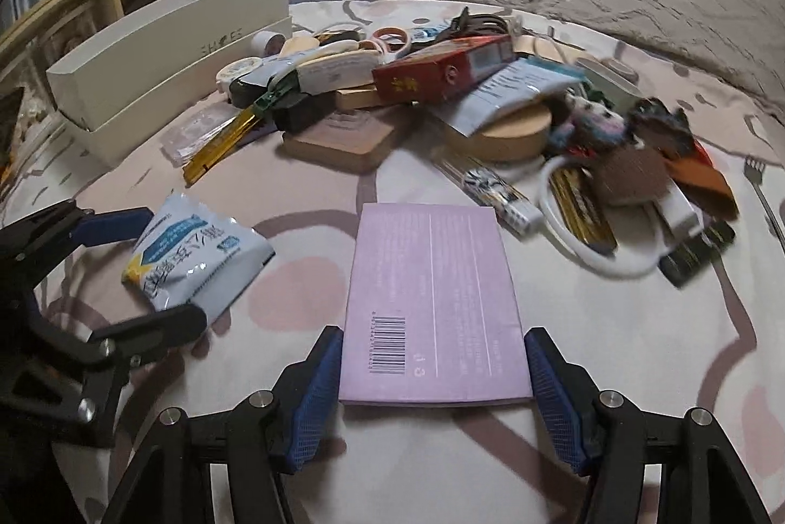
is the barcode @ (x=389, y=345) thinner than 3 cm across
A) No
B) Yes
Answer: B
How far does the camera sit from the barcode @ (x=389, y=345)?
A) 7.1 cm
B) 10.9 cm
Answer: B
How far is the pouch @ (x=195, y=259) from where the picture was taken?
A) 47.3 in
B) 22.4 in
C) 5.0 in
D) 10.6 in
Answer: C
